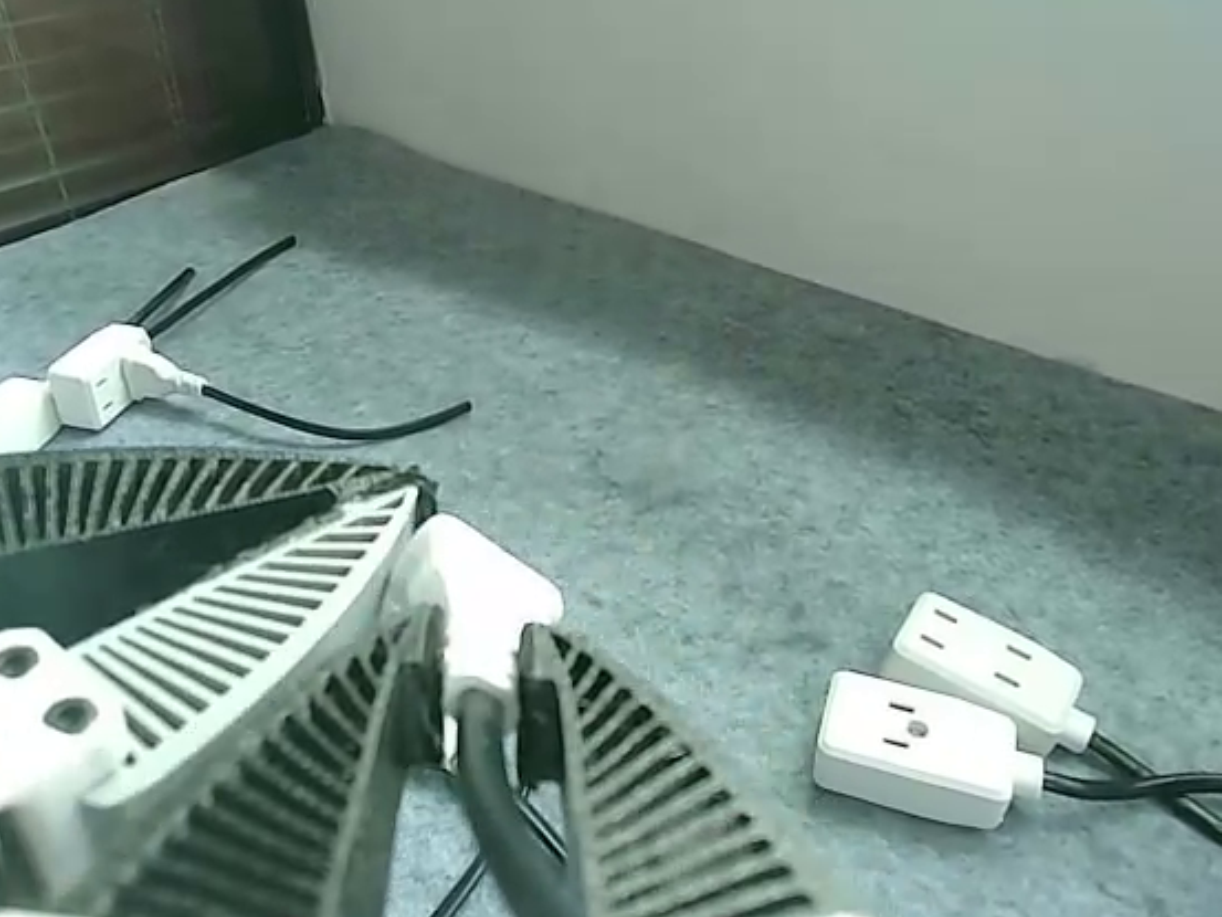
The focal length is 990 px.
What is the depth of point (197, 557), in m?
0.141
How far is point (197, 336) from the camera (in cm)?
49.2
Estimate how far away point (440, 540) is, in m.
0.149
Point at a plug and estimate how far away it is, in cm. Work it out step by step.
Location: (900, 747)
Edges: (916, 813), (945, 697)
Apparent span = sqrt((945 - 916)^2 + (813 - 697)^2) = 120 px
Real span ≈ 3.2 cm
Distance from the camera = focal length * real span / apparent span = 990 * 3.2 / 120 = 26.4 cm
